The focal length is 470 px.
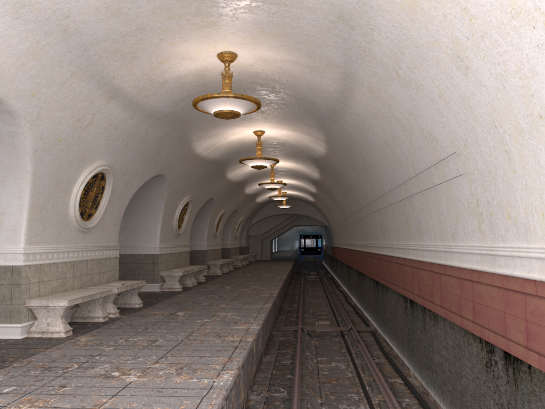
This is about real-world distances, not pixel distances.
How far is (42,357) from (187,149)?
6541mm

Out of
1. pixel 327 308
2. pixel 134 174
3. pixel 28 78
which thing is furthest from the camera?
pixel 327 308

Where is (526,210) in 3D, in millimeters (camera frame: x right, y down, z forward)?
(1983, 44, 3684)

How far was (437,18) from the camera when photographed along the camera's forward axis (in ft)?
12.4

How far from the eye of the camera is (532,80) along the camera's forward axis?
3124mm

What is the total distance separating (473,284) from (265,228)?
26927 millimetres

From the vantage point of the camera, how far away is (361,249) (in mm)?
14716

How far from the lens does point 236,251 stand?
26.4m

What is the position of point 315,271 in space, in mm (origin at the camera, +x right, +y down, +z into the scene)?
(3514, 5412, 38240)

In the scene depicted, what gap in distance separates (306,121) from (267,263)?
18.7 meters

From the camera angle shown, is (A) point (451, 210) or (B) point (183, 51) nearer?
(A) point (451, 210)

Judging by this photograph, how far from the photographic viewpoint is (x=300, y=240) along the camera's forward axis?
134 ft

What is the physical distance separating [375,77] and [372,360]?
4.94 meters

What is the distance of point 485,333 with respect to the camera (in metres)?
4.65

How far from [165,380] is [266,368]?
452cm

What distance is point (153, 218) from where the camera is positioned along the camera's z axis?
489 inches

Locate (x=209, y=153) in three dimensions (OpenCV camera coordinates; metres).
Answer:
(-1.66, -1.35, 12.43)

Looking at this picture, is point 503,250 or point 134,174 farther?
point 134,174

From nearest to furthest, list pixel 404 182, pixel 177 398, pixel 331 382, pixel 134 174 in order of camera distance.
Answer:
1. pixel 177 398
2. pixel 404 182
3. pixel 331 382
4. pixel 134 174

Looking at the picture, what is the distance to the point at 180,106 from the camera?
8603 mm

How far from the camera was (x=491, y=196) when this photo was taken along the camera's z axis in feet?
14.1

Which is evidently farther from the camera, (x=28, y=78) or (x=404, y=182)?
(x=404, y=182)

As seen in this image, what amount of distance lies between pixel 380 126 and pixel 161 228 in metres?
7.35
